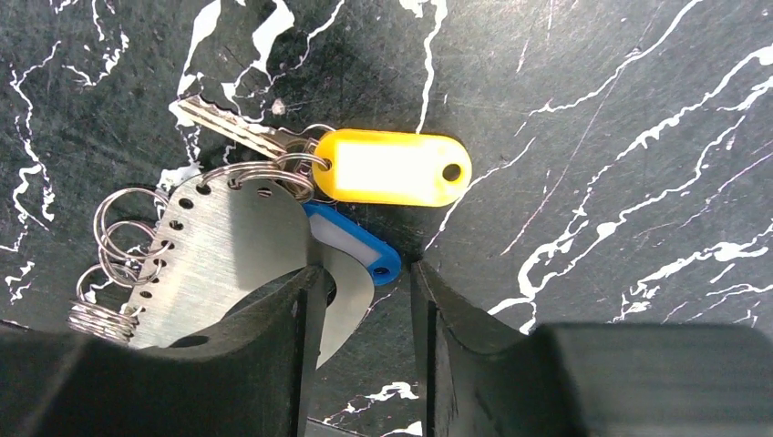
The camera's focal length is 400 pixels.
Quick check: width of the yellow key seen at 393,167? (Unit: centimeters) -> Somewhere near 2.2 centimeters.
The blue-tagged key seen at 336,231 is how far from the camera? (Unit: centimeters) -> Somewhere near 13.7 centimeters.
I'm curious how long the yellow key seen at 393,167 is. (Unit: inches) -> My estimate is 1.7 inches.
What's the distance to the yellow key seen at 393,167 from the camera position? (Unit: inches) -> It's roughly 4.6 inches from the lens.
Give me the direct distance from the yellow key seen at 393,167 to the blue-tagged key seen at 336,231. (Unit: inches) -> roughly 1.3 inches
